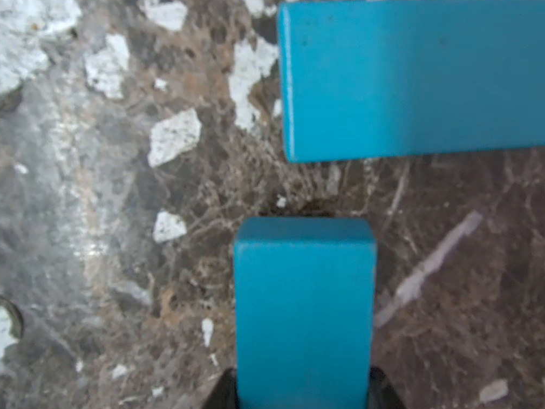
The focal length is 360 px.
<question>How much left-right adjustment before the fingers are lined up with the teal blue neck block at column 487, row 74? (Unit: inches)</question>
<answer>1.5 inches to the right.</answer>
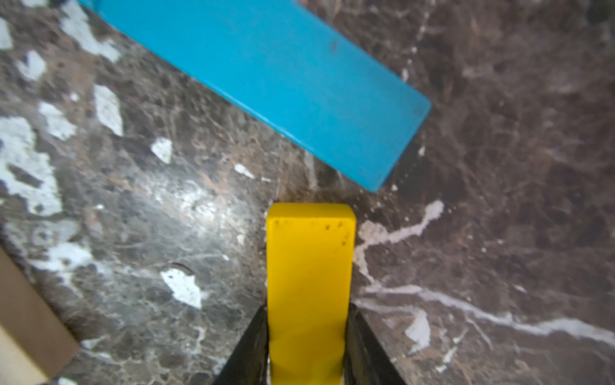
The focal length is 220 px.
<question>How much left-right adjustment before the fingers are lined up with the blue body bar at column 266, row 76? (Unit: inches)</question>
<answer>0.4 inches to the left.</answer>
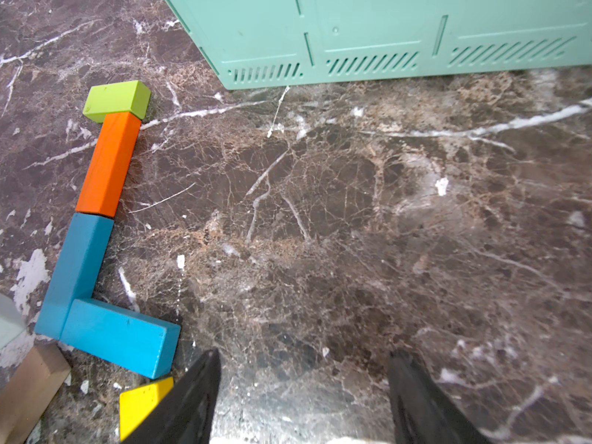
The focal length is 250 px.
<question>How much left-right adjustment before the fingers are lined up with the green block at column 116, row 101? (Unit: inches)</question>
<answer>6.8 inches to the left.</answer>
